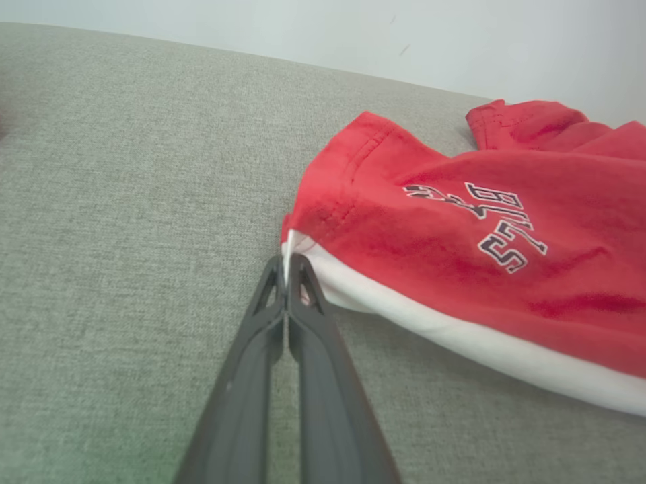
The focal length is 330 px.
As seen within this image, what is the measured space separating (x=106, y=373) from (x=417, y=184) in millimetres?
165

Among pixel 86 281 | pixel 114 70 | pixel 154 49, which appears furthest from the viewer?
pixel 154 49

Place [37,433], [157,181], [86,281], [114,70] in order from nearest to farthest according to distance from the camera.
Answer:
1. [37,433]
2. [86,281]
3. [157,181]
4. [114,70]

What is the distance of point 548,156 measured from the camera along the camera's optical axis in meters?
0.19

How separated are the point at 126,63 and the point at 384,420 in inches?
12.13

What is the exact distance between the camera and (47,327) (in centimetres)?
10.3

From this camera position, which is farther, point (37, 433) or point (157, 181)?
point (157, 181)

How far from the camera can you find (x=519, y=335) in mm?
130

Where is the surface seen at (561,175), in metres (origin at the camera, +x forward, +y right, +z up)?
(0.186, 0.126, 0.035)

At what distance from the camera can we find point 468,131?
0.29 m

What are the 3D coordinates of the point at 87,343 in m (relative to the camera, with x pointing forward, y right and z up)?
(0.103, -0.083, -0.036)

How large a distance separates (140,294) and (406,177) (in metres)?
0.14

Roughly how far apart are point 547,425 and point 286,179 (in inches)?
6.40

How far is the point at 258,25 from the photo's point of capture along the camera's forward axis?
494 mm

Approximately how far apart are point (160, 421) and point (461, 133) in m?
0.29

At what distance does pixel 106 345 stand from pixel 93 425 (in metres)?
0.03

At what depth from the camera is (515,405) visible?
13.6cm

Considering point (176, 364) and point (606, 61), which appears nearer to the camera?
point (176, 364)

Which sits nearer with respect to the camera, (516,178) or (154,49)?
(516,178)

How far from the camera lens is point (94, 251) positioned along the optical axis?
0.12 m

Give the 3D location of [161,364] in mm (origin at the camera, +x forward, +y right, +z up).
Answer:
(107, -56, -43)

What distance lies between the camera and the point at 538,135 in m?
0.28

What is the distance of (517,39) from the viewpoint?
55.9 centimetres
